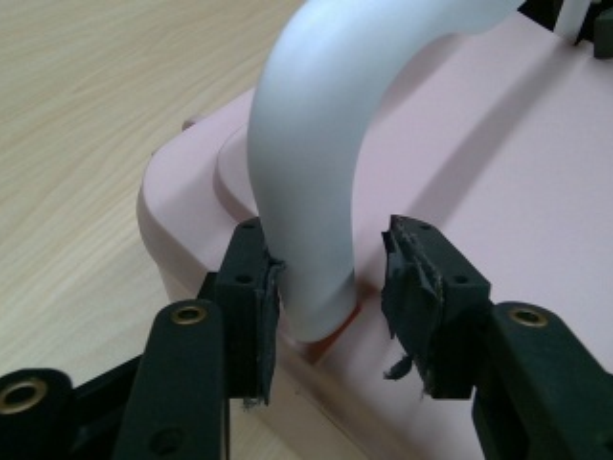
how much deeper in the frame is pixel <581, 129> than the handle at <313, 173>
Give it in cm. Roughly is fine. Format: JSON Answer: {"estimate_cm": 9}
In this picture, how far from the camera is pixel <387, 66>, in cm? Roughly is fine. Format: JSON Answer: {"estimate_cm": 7}
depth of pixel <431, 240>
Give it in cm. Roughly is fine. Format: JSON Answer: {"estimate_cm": 9}
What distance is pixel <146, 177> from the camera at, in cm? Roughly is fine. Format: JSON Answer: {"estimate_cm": 13}
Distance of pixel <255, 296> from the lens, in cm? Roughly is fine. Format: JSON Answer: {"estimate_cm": 7}
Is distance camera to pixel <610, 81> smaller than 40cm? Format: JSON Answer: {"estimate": true}
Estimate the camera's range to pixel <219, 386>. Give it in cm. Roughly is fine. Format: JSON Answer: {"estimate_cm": 5}
